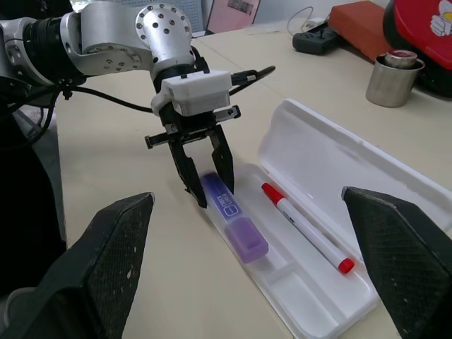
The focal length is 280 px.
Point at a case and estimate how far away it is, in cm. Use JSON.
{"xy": [311, 158], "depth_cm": 29.0}
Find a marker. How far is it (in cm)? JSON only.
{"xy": [335, 256], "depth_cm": 26.1}
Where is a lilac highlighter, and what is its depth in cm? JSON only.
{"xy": [224, 212], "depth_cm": 27.5}
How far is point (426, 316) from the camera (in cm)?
6.1
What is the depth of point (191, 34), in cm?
28.5
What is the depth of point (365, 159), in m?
0.241
